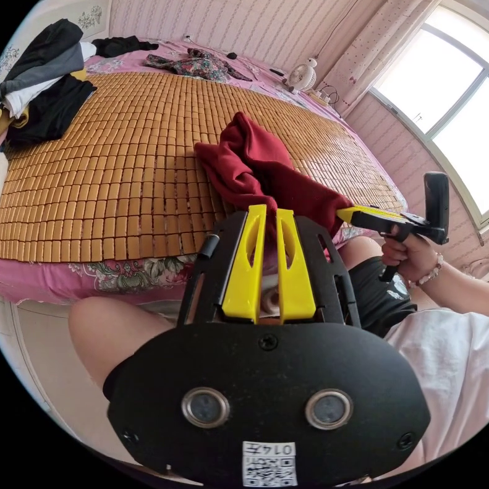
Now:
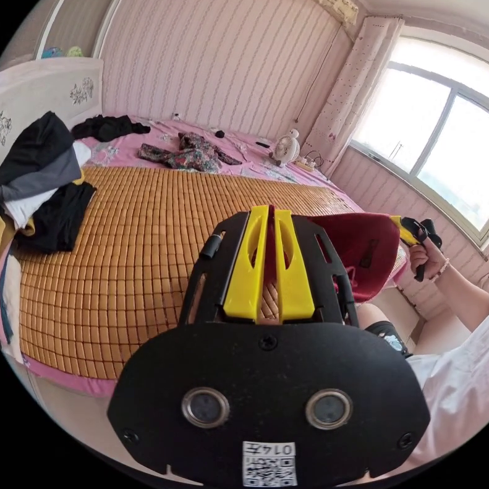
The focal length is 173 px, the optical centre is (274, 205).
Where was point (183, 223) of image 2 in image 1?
[181, 114]
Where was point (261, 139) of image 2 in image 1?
[275, 68]
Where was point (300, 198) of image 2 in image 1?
[310, 122]
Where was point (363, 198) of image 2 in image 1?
[375, 144]
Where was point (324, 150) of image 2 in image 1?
[342, 90]
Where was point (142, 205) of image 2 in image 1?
[141, 98]
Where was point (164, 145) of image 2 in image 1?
[171, 58]
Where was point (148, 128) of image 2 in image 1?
[155, 46]
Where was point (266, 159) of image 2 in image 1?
[279, 83]
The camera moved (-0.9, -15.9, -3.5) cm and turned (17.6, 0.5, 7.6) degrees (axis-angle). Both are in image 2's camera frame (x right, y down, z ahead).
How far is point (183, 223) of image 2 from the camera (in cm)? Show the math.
Match in image 1: (181, 114)
Lens distortion: too large to triangulate
Estimated depth: about 56.1 cm
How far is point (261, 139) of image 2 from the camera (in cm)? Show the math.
Match in image 1: (275, 68)
Lens distortion: too large to triangulate
Estimated depth: about 197.7 cm
